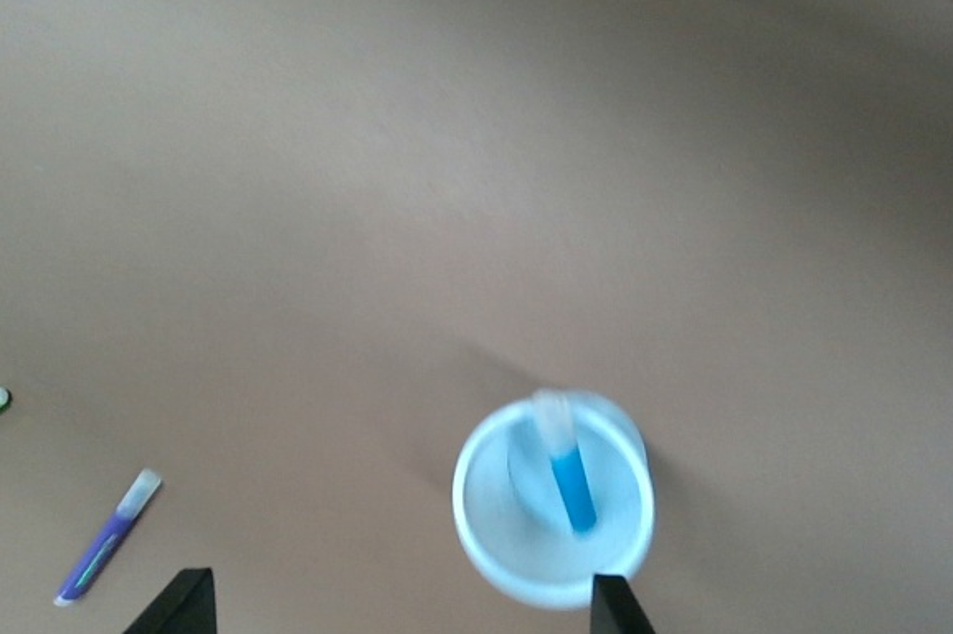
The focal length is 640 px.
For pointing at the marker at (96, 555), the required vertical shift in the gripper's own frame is down.
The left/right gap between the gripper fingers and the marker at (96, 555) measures 250 mm to the left.
